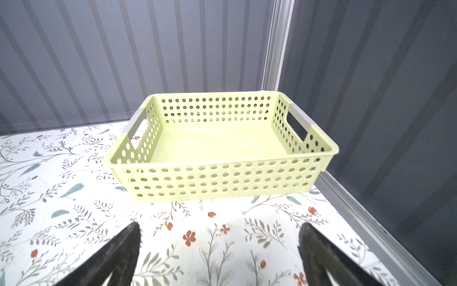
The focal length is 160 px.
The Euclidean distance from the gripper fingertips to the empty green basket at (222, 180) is 120mm.
